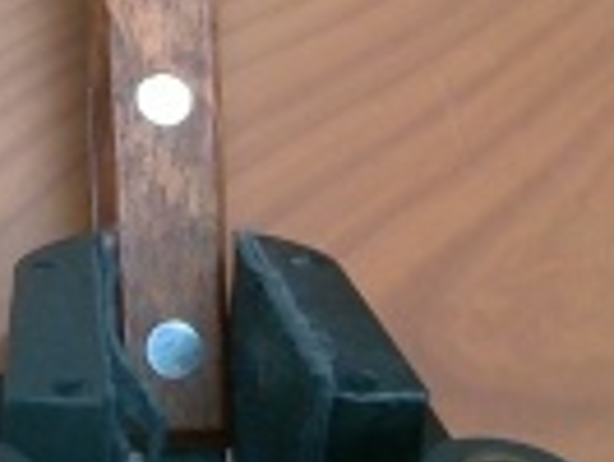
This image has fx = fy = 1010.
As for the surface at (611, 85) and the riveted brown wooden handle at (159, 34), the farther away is the surface at (611, 85).
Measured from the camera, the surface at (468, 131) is 149mm away.
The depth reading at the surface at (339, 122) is 139mm.
